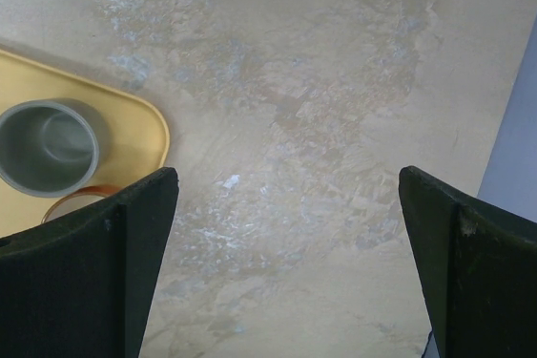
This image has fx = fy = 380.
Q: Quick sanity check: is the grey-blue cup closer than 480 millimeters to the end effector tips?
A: yes
